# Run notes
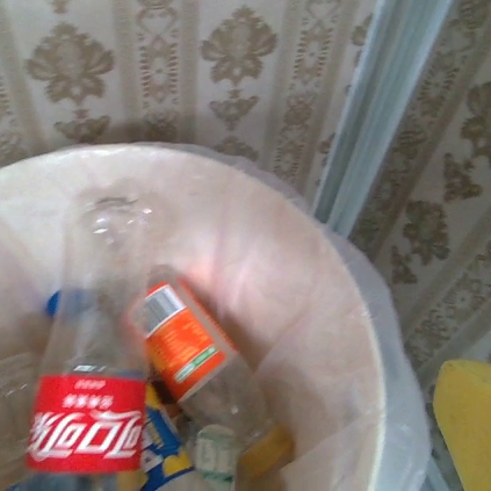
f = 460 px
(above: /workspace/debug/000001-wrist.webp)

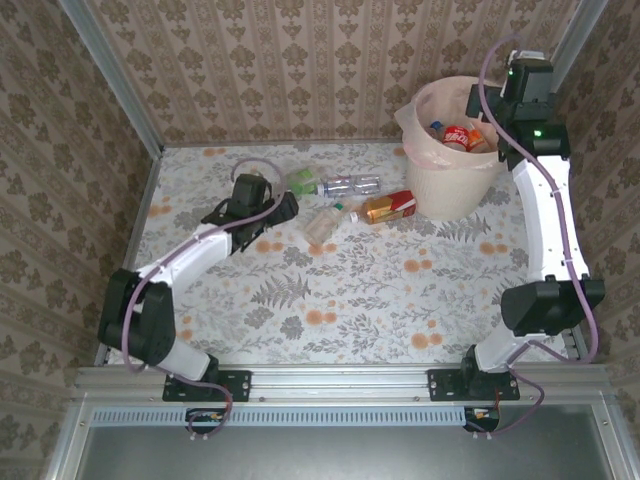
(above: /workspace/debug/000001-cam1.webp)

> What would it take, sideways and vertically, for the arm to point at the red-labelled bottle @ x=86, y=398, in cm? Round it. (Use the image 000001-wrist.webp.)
The move is 6 cm left and 11 cm down.
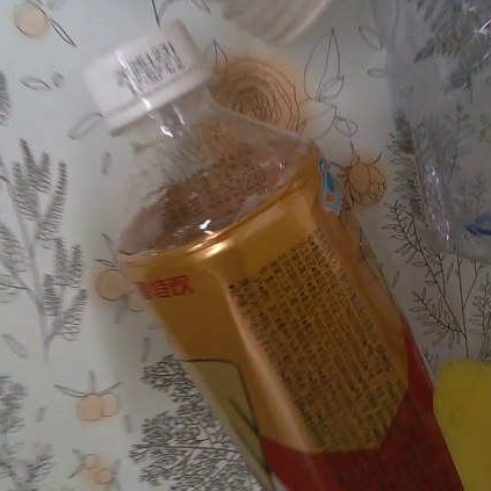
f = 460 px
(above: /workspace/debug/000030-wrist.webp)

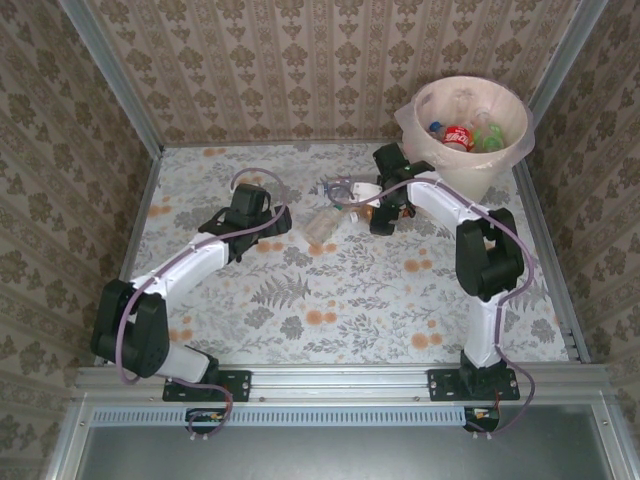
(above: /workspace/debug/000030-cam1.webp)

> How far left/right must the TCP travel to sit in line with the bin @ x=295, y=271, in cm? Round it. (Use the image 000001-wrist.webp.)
Looks like 6 cm right.
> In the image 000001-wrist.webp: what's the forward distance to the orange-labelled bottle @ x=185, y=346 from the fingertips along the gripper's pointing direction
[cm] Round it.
19 cm more.
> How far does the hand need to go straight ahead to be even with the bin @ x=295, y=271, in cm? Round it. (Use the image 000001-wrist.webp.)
17 cm forward.
